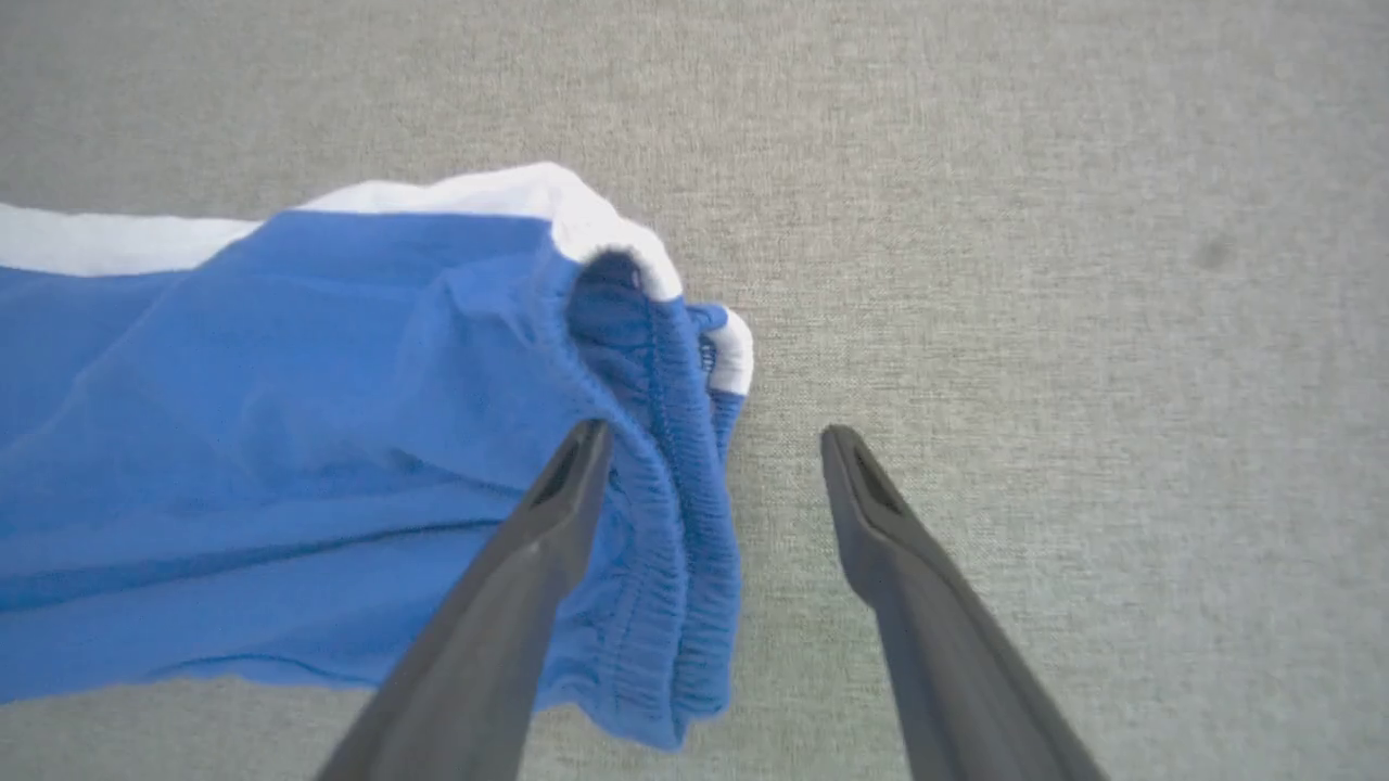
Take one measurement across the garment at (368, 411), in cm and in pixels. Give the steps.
True size ≈ 14.2 cm
Edges: (353, 685), (381, 182)
Apparent size = √((381 - 353)² + (685 - 182)²) = 504 px
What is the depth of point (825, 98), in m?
0.153
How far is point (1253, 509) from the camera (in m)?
0.128
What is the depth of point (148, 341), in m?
0.131
